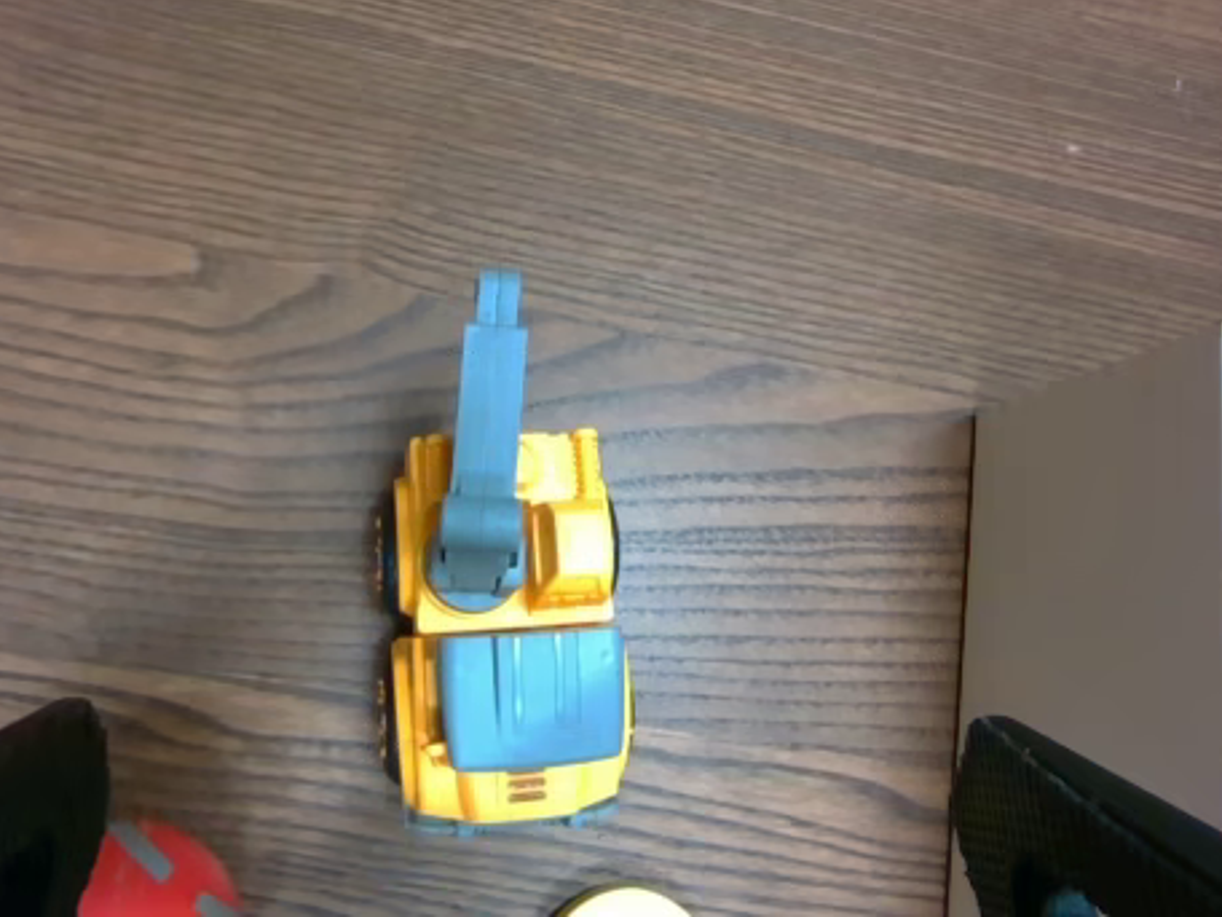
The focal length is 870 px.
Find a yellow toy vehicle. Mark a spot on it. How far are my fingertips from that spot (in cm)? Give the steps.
Where the fingertips would meet: at (530, 745), depth ~ 9.5 cm
Yellow toy vehicle: at (507, 698), depth ~ 18.3 cm
Forward = object depth - fingertip depth = 18.3 - 9.5 = 8.8 cm
Right of the fingertips ~ -0.6 cm
Down from the fingertips ~ 2.1 cm
Total distance = sqrt(forward**2 + right**2 + down**2) = sqrt(8.8**2 + (-0.6)**2 + 2.1**2) = 9.1 cm
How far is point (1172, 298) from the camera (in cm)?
32.5
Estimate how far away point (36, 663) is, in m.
0.229
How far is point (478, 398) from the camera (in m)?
0.184
